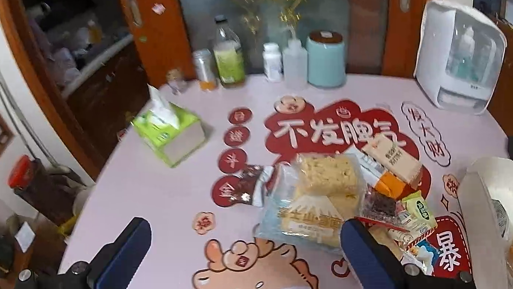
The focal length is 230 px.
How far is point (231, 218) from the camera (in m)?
0.342
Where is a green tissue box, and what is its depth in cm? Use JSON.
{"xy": [167, 135], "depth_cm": 39.7}
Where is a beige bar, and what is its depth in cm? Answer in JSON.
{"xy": [391, 157], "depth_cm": 35.4}
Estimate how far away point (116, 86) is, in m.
1.359
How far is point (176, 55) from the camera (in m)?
0.629
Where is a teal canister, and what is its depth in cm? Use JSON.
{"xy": [325, 61], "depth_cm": 49.6}
